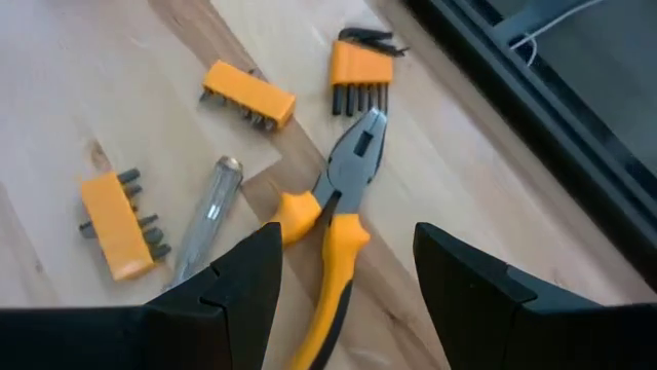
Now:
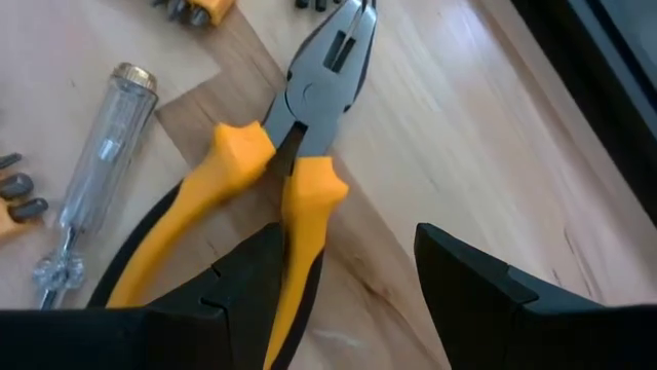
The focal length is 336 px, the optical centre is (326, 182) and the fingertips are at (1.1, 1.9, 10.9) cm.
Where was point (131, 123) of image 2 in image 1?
[227, 192]
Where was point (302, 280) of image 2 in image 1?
[335, 302]
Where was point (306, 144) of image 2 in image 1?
[340, 205]
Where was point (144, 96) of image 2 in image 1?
[235, 174]
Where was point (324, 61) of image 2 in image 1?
[354, 150]
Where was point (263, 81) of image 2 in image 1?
[312, 164]
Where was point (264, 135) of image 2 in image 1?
[313, 200]
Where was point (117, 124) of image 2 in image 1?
[219, 193]
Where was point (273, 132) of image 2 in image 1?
[319, 197]
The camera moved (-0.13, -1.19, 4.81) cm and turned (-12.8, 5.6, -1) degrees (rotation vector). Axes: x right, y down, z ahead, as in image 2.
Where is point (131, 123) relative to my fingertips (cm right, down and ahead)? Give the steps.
In image 1: (227, 192)
Lens distortion: small
Corrected for the turn = (227, 192) rotated by (12.8, -5.6, 1) degrees = (188, 113)
Disparity in x = 188 - 131 = 57 px
Pixels from centre = 188 - 326 = -138 px
Depth = (focal length · move right - pixels from centre · move ahead) / disparity = (336 · (-0.13) - (-138) · 4.81) / 57 = (-43.68 - (-663.78)) / 57 = 620.1 / 57 = 10.9 cm
Right of the camera = (x - centre x) · depth / focal length = (131 - 326) · 10.9 / 336 = -6.3 cm
Down from the camera = (y - centre y) · depth / focal length = (123 - 182) · 10.9 / 336 = -1.9 cm
Offset = (right, down, depth) - fingertips = (-6.3, -1.9, 10.9) - (1.1, 1.9, 10.9) = (-7.4, -3.8, 0.0) cm
Between the fingers? no
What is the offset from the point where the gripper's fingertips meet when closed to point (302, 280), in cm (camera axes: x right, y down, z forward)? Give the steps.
In image 1: (335, 302)
Lens distortion: small
Corrected for the turn = (335, 302) rotated by (12.8, -5.6, 1) degrees = (301, 222)
Disparity in y = 222 - 280 = -58 px
Pixels from centre = 222 - 182 = 40 px
Depth = (focal length · move down - pixels from centre · move ahead) / disparity = (336 · (-1.19) - 40 · 4.81) / (-58) = (-399.84 - 192.4) / (-58) = -592.24 / (-58) = 10.2 cm
Right of the camera = (x - centre x) · depth / focal length = (302 - 326) · 10.2 / 336 = -0.7 cm
Down from the camera = (y - centre y) · depth / focal length = (280 - 182) · 10.2 / 336 = 3.0 cm
Offset = (right, down, depth) - fingertips = (-0.7, 3.0, 10.2) - (1.1, 1.9, 10.9) = (-1.8, 1.1, -0.7) cm
Between the fingers? yes
